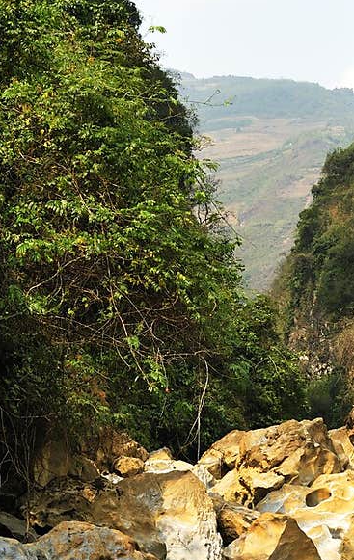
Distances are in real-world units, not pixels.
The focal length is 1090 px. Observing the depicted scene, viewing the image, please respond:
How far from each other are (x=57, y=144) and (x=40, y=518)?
4.29 metres

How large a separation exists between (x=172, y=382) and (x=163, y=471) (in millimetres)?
1361

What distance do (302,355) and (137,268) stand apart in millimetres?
33105

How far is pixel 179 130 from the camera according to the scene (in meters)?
30.3

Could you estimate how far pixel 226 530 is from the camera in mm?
16740

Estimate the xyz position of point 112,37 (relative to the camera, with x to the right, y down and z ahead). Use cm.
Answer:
(-120, -451, 2022)

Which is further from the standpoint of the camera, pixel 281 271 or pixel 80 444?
pixel 281 271

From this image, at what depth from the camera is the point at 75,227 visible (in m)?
12.0

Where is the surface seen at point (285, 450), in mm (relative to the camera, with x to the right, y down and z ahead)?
(2281, 3616, 23193)

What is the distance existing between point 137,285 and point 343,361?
16.5m

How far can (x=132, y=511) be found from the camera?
41.4 feet

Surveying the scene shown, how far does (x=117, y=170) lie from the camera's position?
1359cm

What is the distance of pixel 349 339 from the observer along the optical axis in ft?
85.6

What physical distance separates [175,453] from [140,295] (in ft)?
50.9

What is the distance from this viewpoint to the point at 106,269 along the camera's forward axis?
11948 mm

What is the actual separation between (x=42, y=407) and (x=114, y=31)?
10086mm

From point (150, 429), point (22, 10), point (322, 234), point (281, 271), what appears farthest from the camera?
point (281, 271)

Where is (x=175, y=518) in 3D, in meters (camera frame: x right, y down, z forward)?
(-0.03, 3.36, 15.37)

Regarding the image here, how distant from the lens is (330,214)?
51058mm

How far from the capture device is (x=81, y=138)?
13038 mm

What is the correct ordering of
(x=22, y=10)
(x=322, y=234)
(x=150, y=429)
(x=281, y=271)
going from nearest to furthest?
1. (x=22, y=10)
2. (x=150, y=429)
3. (x=322, y=234)
4. (x=281, y=271)

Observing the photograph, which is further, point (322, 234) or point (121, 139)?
point (322, 234)
